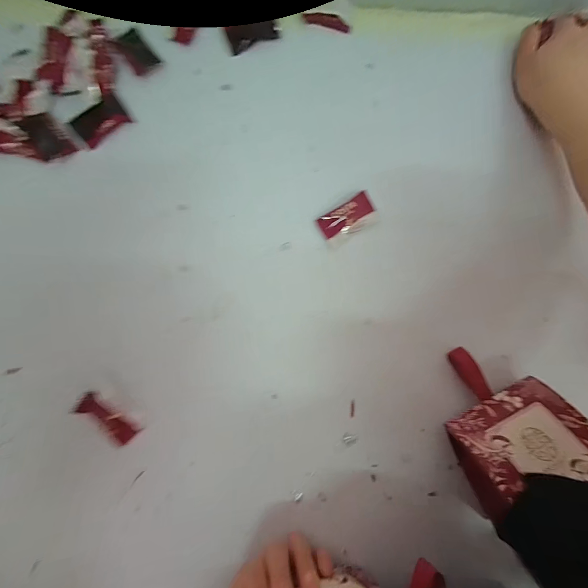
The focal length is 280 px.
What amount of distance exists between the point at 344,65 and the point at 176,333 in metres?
0.378

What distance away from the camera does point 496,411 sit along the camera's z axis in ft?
0.828

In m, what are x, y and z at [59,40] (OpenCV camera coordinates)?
(-0.265, -0.286, 0.313)

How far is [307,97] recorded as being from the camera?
1.122 feet

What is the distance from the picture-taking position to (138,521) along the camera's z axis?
25.9 centimetres

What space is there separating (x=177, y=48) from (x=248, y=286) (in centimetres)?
31.0

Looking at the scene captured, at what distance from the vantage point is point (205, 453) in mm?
275

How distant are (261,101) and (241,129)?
4.6 cm

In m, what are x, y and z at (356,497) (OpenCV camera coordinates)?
(0.060, 0.197, 0.267)

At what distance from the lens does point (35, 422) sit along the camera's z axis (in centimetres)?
28.0

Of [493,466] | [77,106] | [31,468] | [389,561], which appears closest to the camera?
[493,466]

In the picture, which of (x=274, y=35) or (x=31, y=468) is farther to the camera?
(x=274, y=35)

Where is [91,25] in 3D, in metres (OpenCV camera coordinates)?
(-0.240, -0.317, 0.327)

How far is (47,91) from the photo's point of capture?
31.2cm

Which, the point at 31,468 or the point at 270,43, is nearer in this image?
the point at 31,468

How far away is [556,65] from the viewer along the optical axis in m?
0.300

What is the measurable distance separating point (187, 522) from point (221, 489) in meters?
0.039

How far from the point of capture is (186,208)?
0.309 metres

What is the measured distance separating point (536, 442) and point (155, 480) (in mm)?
340

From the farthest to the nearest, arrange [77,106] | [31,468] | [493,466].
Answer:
[77,106]
[31,468]
[493,466]

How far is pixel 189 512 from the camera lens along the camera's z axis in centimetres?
26.1

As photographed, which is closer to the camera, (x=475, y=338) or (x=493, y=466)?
(x=493, y=466)

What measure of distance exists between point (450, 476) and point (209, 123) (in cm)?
45.9
